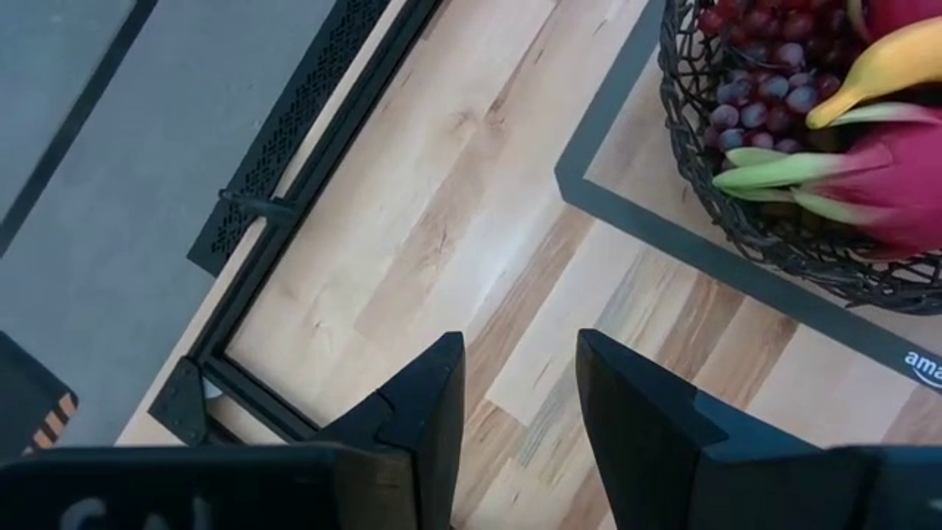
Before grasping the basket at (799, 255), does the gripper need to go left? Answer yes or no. no
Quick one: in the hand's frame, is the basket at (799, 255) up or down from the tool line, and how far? down by 3.2 cm
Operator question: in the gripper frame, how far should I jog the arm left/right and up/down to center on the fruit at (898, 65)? right by 24.2 cm and up by 7.4 cm
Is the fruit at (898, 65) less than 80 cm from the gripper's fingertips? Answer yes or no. yes
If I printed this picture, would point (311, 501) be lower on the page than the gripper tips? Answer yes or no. yes
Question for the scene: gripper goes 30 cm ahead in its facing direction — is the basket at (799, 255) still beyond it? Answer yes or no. no
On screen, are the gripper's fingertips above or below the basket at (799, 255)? below
